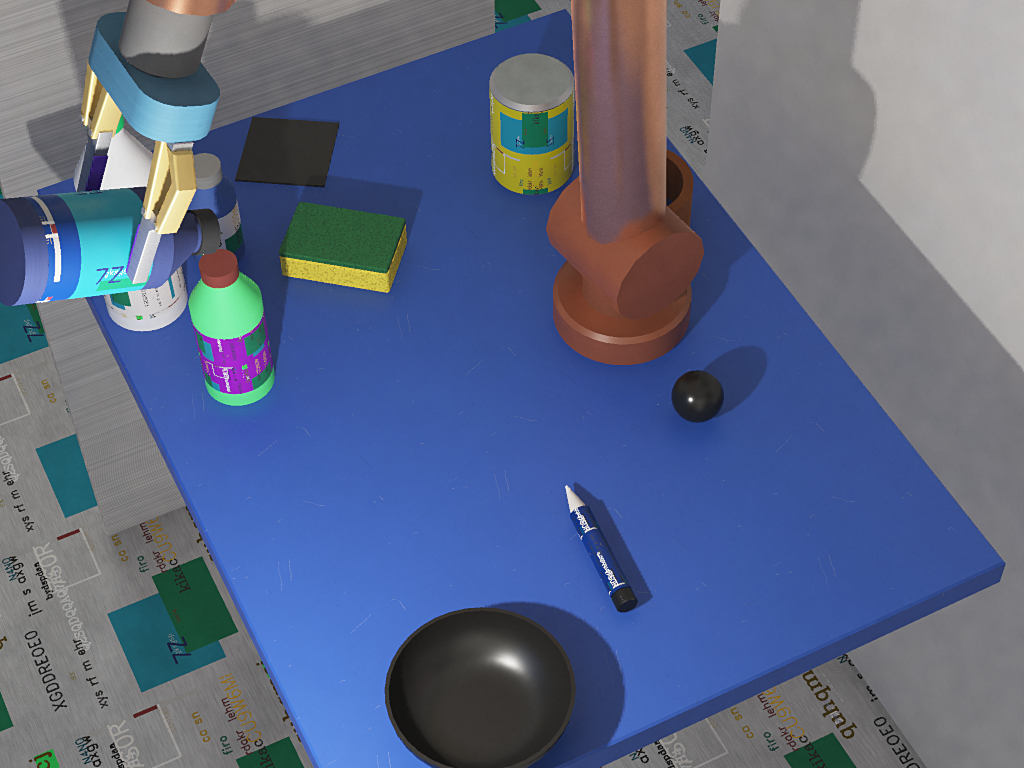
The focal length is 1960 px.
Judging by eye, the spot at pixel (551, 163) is 1.7 metres from the camera.
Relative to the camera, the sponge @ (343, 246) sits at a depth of 1.7 metres.
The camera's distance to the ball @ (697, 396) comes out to 1.6 metres.
